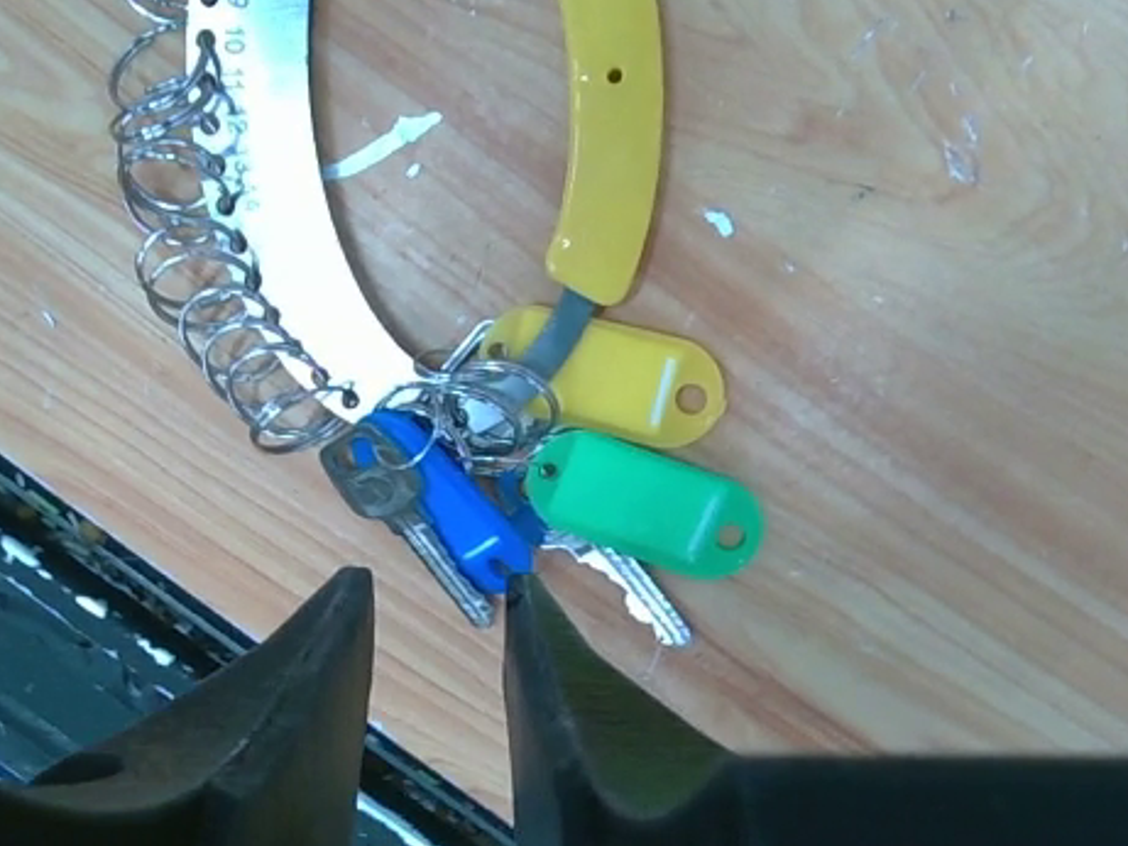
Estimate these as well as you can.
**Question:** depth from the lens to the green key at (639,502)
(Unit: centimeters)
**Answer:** The green key at (639,502) sits about 19.2 centimeters away.

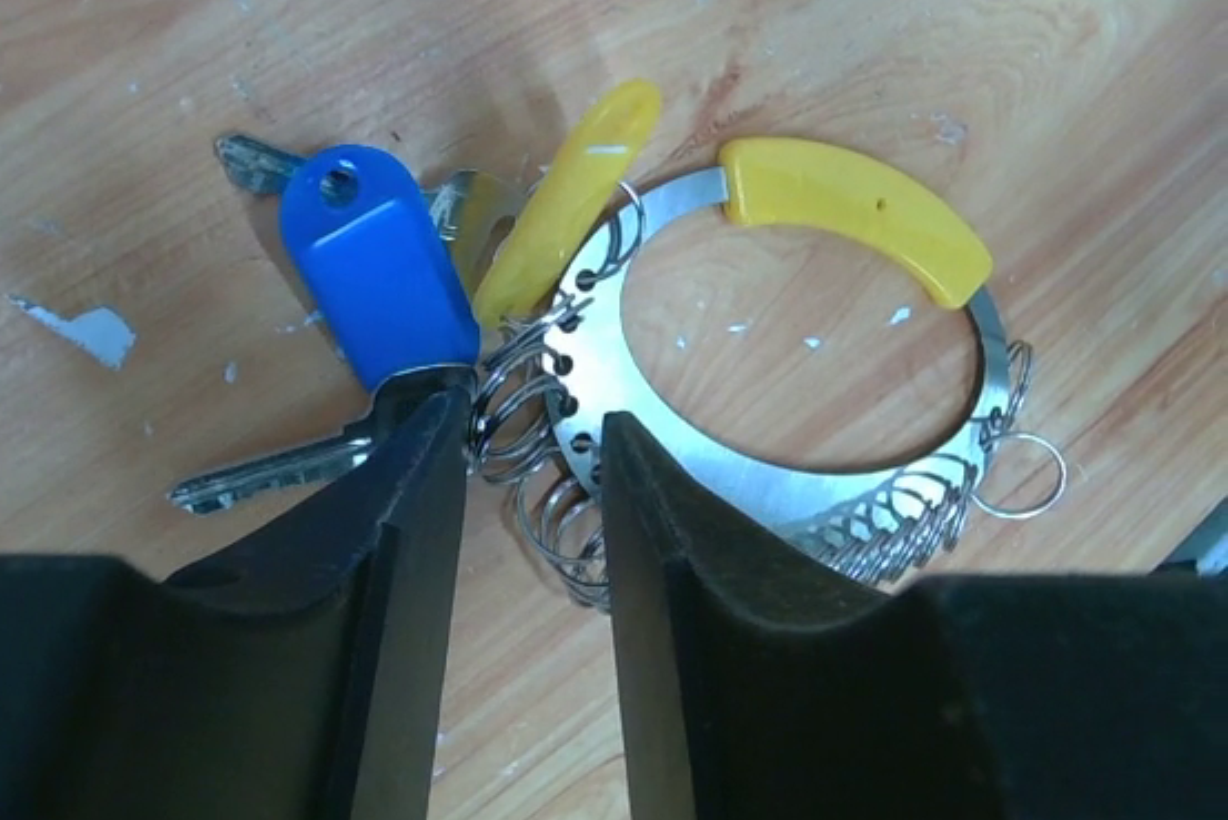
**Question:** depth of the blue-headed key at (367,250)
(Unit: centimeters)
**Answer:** The blue-headed key at (367,250) sits about 13.1 centimeters away.

